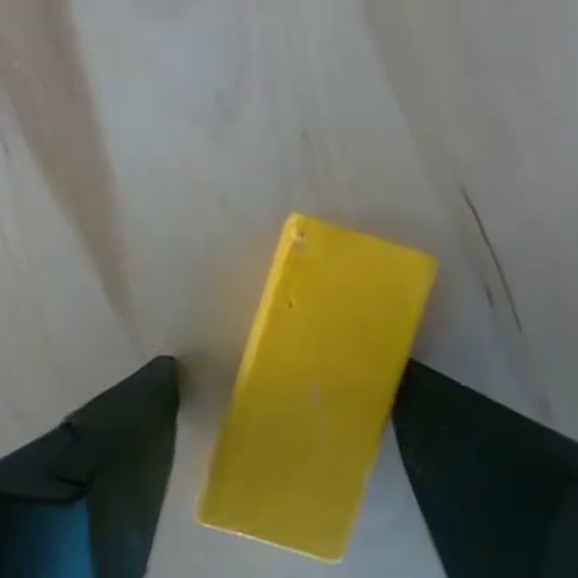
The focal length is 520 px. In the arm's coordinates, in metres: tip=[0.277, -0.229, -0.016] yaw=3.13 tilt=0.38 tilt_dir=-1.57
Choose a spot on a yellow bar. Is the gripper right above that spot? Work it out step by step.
Yellow bar: pixel (323, 386)
Going straight down, the gripper lands at: (294, 384)
Offset right in the image ≈ 0.003 m
Offset up in the image ≈ 0.002 m
Image right, in the arm's axes = (cos(yaw), sin(yaw)) = (cos(3.13), sin(3.13)) = (-1.000, 0.012)
Image up, in the arm's axes = (-sin(yaw), cos(yaw)) = (-0.012, -1.000)
Move = offset right × image right + offset up × image up = 0.003 × (-1.000, 0.012) + 0.002 × (-0.012, -1.000) = (-0.003, -0.002) m
Target = tip + move = (0.277, -0.229) + (-0.003, -0.002) = (0.274, -0.231) m
Length of the move = √((-0.003)² + (-0.002)²) = 0.004 m
Lined up (within 0.02 m)? 0.004 < 0.02, so yes
